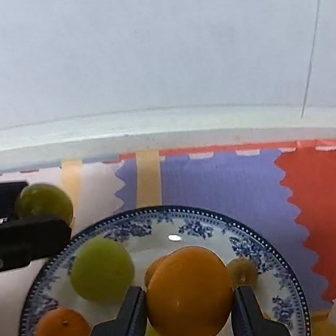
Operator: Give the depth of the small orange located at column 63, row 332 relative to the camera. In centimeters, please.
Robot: 18.8 centimeters
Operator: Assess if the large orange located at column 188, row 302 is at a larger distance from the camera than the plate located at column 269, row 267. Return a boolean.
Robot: false
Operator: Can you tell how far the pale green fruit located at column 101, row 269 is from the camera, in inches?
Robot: 8.7 inches
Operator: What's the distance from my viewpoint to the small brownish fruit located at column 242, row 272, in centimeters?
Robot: 22.8 centimeters
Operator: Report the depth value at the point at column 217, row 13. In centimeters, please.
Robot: 28.5 centimeters
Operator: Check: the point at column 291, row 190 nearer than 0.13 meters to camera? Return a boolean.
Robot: false
